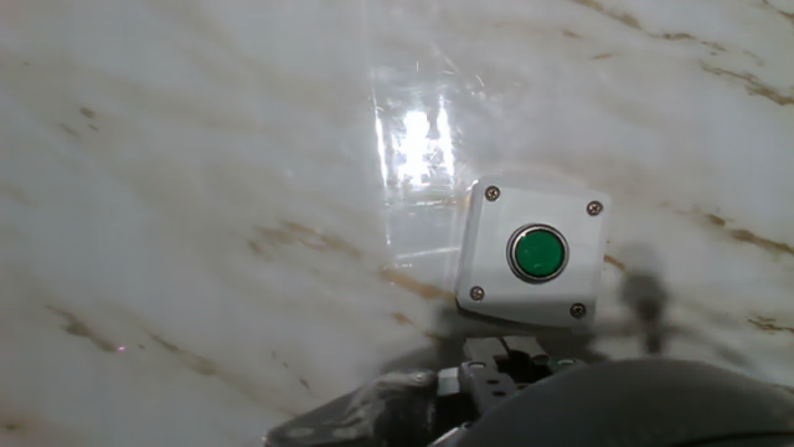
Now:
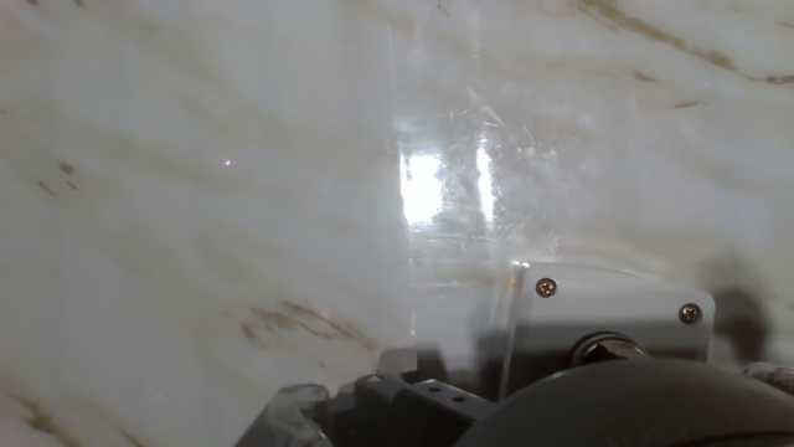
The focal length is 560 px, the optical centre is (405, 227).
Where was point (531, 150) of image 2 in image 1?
[482, 94]
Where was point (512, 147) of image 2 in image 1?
[467, 91]
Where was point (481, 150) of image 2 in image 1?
[443, 95]
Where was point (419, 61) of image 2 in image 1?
[390, 20]
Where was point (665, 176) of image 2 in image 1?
[586, 114]
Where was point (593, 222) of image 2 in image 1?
[531, 151]
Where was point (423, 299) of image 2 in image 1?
[397, 216]
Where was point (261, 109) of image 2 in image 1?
[257, 60]
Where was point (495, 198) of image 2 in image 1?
[454, 133]
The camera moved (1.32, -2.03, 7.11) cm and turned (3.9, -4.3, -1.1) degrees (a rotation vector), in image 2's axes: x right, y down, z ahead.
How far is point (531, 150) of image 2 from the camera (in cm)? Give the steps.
In image 1: (482, 94)
Lens distortion: small
Without the rotation = (482, 94) rotated by (-3.9, 4.3, 1.1) degrees = (526, 134)
Shift in y = 134 − 150 = -16 px
Pixels from centre = 134 − 227 = -93 px
Depth = (focal length × move down − pixels from centre × move ahead) ÷ shift = (560 × (-2.03) − (-93) × 7.11) ÷ (-16) = (-1136.8 − (-661.23)) ÷ (-16) = -475.57 ÷ (-16) = 29.7 cm
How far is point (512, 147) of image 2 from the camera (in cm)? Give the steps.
In image 1: (467, 91)
Lens distortion: small
Without the rotation = (467, 91) rotated by (-3.9, 4.3, 1.1) degrees = (511, 131)
Shift in y = 131 − 147 = -16 px
Pixels from centre = 131 − 227 = -96 px
Depth = (focal length × move down − pixels from centre × move ahead) ÷ shift = (560 × (-2.03) − (-96) × 7.11) ÷ (-16) = (-1136.8 − (-682.56)) ÷ (-16) = -454.24 ÷ (-16) = 28.4 cm
